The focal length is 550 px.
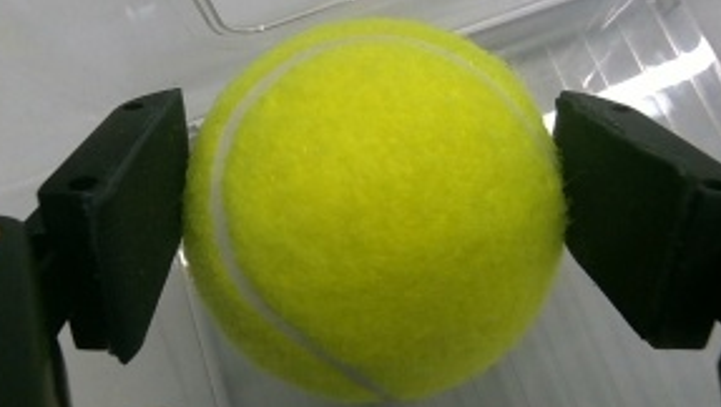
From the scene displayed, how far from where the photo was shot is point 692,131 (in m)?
0.14

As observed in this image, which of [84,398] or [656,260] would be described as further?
[84,398]

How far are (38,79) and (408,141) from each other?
129 millimetres

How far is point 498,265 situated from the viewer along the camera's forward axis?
0.297 ft

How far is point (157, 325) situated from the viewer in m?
0.14

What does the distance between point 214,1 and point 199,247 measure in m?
0.09

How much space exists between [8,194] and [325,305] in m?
0.12

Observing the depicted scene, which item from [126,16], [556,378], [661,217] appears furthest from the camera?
[126,16]

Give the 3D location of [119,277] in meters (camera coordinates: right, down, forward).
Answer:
(-0.035, 0.011, 0.076)

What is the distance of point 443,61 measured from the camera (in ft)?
0.31

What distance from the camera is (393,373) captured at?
0.09m

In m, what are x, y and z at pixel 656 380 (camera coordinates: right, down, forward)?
(0.068, 0.040, 0.130)

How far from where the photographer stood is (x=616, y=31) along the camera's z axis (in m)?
0.15

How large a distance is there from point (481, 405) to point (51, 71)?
0.15 metres

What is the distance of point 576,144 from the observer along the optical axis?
0.10 meters

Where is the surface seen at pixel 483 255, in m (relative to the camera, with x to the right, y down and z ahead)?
(0.020, 0.008, 0.089)

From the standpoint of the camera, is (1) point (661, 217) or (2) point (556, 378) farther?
(2) point (556, 378)

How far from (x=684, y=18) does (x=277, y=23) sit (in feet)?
0.36

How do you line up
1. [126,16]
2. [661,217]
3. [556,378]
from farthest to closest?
[126,16] → [556,378] → [661,217]

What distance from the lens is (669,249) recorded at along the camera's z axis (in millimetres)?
80

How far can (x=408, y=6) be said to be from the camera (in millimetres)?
151

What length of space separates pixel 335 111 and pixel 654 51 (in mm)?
105

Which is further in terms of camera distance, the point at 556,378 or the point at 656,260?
the point at 556,378
